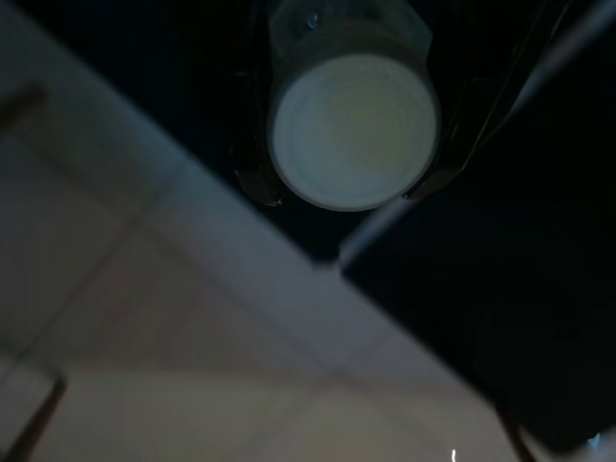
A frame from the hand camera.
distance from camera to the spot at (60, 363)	37.4 inches.
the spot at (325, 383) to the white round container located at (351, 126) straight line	39.5 inches.
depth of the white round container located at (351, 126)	2.9 inches.
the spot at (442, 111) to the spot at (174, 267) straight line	33.6 inches.
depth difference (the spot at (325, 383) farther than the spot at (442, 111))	36.0 inches.
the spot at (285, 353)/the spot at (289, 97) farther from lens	The spot at (285, 353).
